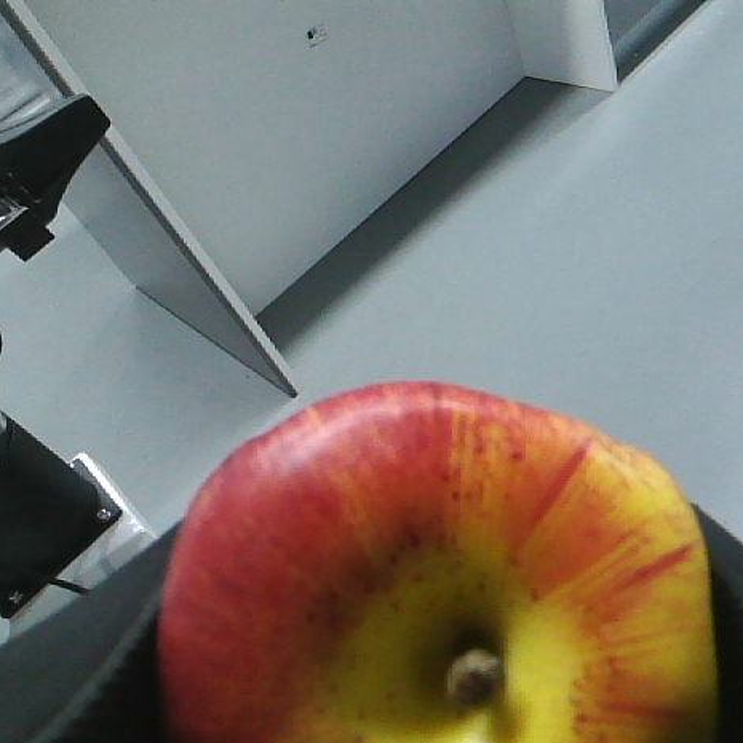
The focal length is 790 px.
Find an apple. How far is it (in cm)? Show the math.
Location: (430, 574)
Opposite edges: (168, 574), (707, 574)
Span in pixels = 707 - 168 = 539 px
Physical span ≈ 6.0 cm
Depth = focal length · physical span / span in pixels = 790 · 6.0 / 539 = 8.8 cm
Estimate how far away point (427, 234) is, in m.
1.967
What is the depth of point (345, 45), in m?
1.901
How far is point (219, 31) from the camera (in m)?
1.676
